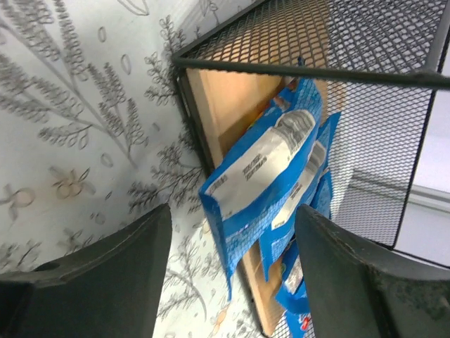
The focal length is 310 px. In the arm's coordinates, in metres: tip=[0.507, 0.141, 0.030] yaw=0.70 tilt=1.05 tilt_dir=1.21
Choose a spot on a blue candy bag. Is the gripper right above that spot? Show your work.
Blue candy bag: pixel (245, 191)
Where the gripper would land: (232, 209)
Error right in the image ≈ -0.001 m
Error up in the image ≈ 0.013 m
Image right, in the arm's axes = (cos(yaw), sin(yaw)) = (cos(0.70), sin(0.70)) = (0.765, 0.644)
Image up, in the arm's axes = (-sin(yaw), cos(yaw)) = (-0.644, 0.765)
Move = error right × image right + error up × image up = -0.001 × (0.765, 0.644) + 0.013 × (-0.644, 0.765) = (-0.009, 0.009) m
New position = tip + move = (0.507, 0.141) + (-0.009, 0.009) = (0.498, 0.150) m
Distance to move = √((-0.009)² + 0.009²) = 0.013 m
Lined up (within 0.02 m)? 0.013 < 0.02, so yes
